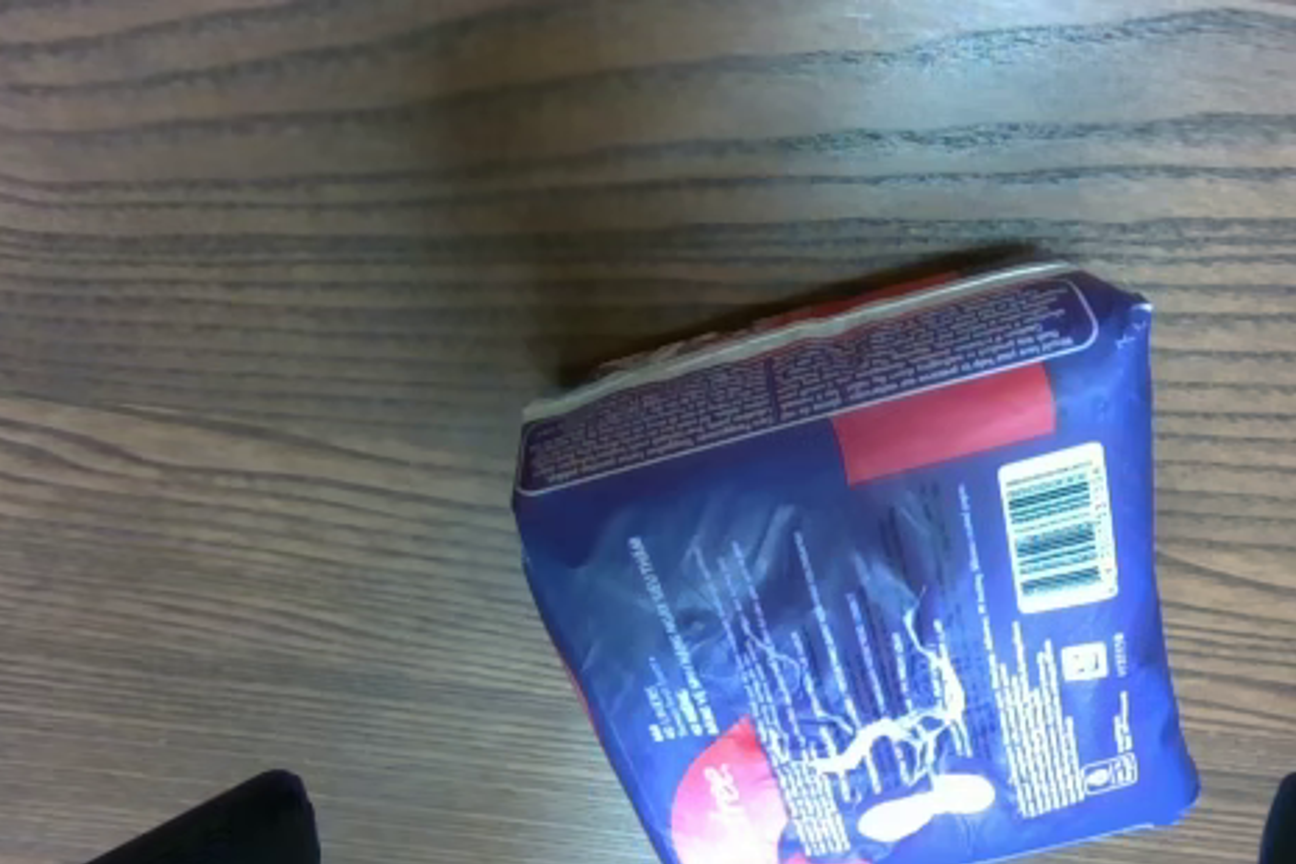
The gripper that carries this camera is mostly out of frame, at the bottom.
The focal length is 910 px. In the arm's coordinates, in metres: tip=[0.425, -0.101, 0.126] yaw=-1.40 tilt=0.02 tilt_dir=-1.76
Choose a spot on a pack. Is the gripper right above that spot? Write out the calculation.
Pack: at (831, 497)
Spot straight below the gripper: (756, 508)
Offset right in the picture: about 0.013 m
Offset up in the picture: about 0.003 m
Picture right, in the arm's axes = (cos(yaw), sin(yaw)) = (cos(-1.40), sin(-1.40)) = (0.170, -0.985)
Picture up, in the arm's axes = (-sin(yaw), cos(yaw)) = (0.985, 0.170)
Move = offset right * picture right + offset up * picture up = 0.013 * (0.170, -0.985) + 0.003 * (0.985, 0.170) = (0.005, -0.012) m
Goal = tip + move = (0.425, -0.101) + (0.005, -0.012) = (0.430, -0.113) m
Length of the move = sqrt(0.005^2 + (-0.012)^2) = 0.013 m
Lined up (within 0.02 m)? 0.013 < 0.02, so yes
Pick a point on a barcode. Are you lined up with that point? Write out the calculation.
Barcode: at (1054, 486)
Spot straight below the gripper: (756, 508)
Offset right in the picture: about 0.053 m
Offset up in the picture: about 0.005 m
Picture right, in the arm's axes = (cos(yaw), sin(yaw)) = (cos(-1.40), sin(-1.40)) = (0.170, -0.985)
Picture up, in the arm's axes = (-sin(yaw), cos(yaw)) = (0.985, 0.170)
Move = offset right * picture right + offset up * picture up = 0.053 * (0.170, -0.985) + 0.005 * (0.985, 0.170) = (0.014, -0.051) m
Goal = tip + move = (0.425, -0.101) + (0.014, -0.051) = (0.439, -0.152) m
Length of the move = sqrt(0.014^2 + (-0.051)^2) = 0.053 m
Lined up (within 0.02 m)? 0.053 >= 0.02, so no
